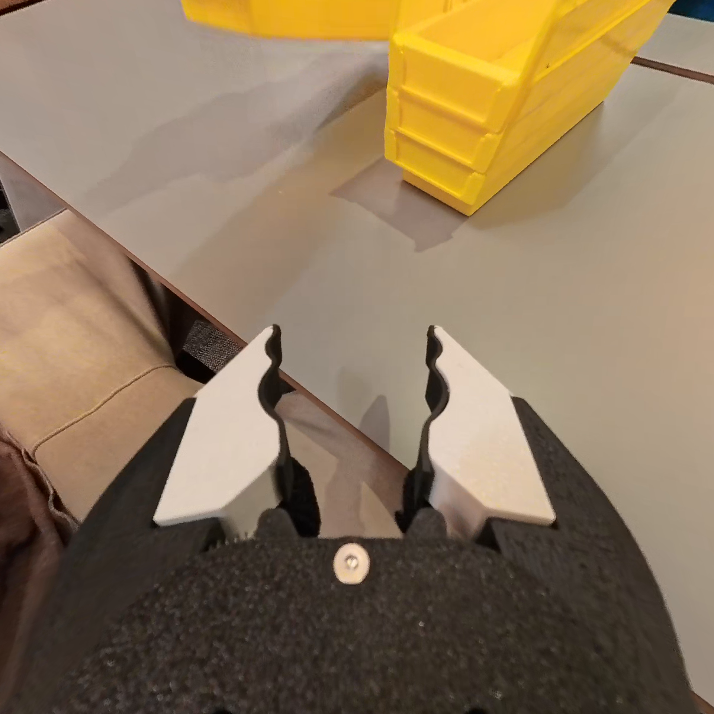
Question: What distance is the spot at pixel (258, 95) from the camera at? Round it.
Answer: 37 centimeters

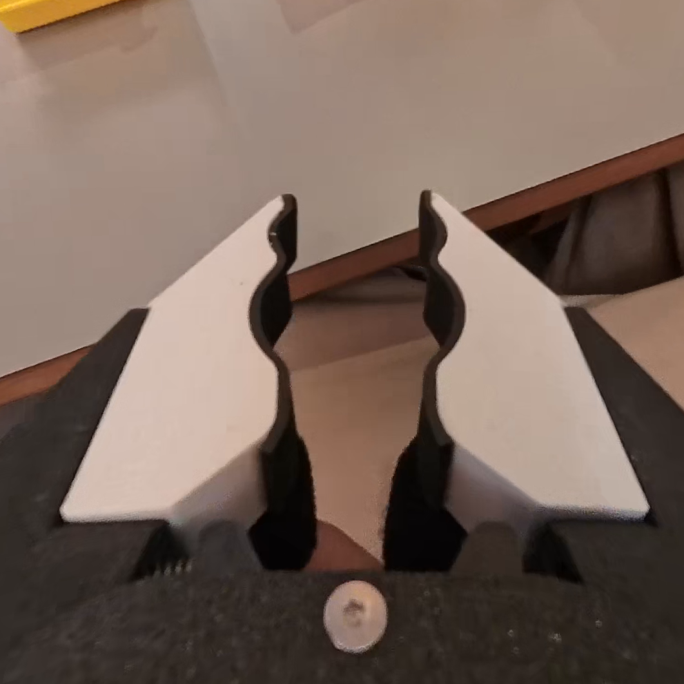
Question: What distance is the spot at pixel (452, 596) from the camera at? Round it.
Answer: 6 centimeters

